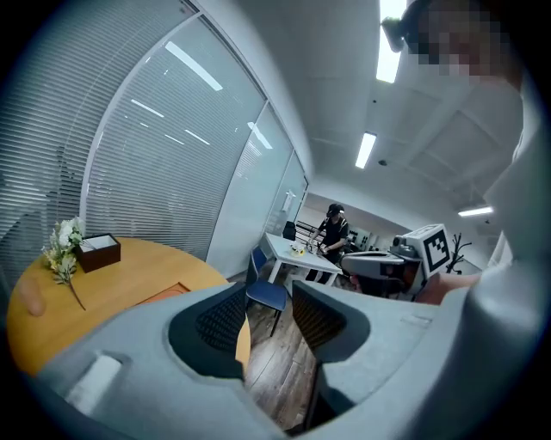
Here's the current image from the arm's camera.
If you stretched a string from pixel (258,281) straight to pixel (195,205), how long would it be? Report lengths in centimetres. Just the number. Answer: 106.7
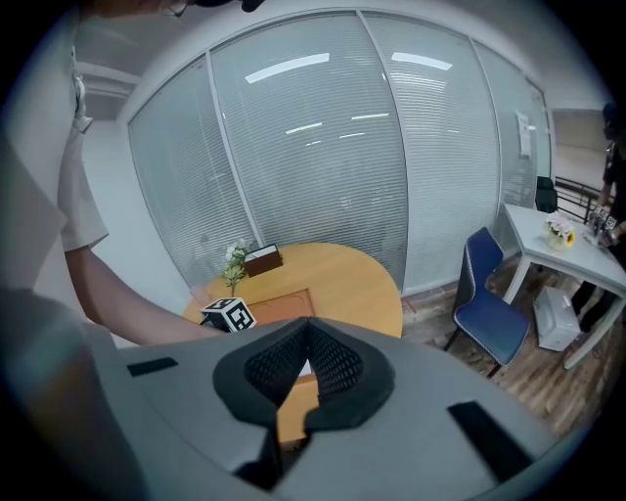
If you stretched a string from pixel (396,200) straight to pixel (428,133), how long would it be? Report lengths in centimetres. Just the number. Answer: 53.4
